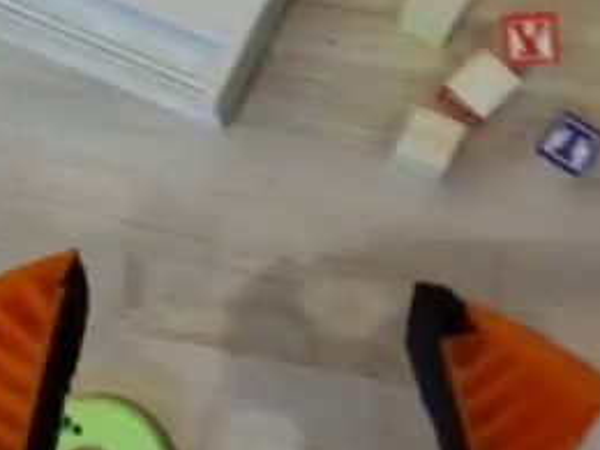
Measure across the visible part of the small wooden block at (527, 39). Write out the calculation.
True size: about 3.3 cm
Edge pixels: (499, 39), (559, 39)
Size in the image = 559 - 499 = 60 px
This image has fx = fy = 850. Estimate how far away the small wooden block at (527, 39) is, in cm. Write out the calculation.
Distance from the camera = focal length * true size / size in the image = 850 * 3.3 / 60 = 46.8 cm
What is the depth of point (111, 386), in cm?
48.7
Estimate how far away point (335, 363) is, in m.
0.48
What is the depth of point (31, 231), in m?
0.50
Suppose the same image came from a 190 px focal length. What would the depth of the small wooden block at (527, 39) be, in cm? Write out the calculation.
Distance from the camera = focal length * true size / size in the image = 190 * 3.3 / 60 = 10.4 cm
